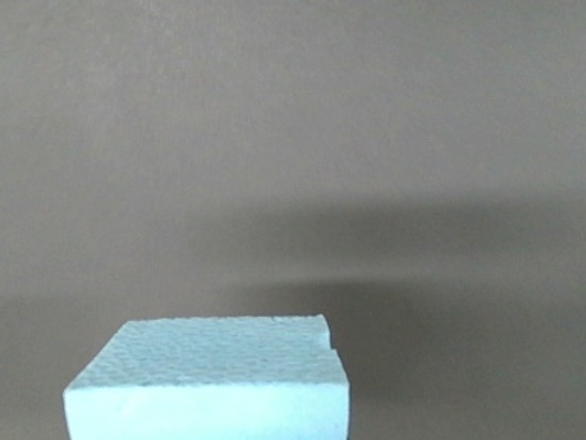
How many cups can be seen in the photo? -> None
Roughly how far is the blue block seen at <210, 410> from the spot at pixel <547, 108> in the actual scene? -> roughly 10.4 inches
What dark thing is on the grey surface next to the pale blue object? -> A dark shadow is on the grey surface next to the pale blue object.
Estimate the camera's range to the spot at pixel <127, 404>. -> Around 4.3 inches.
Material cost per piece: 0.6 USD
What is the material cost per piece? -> The material cost per piece is 0.6 USD.
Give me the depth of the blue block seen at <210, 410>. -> 4.4 inches or so.
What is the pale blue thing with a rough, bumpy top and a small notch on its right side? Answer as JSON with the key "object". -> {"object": "block"}
